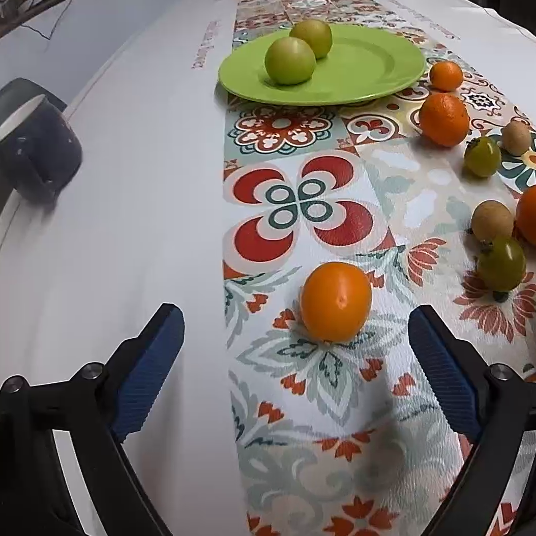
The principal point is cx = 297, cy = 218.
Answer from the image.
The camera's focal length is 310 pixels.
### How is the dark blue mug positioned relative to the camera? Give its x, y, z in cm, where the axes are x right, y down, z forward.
(-23.8, -6.3, 21.1)

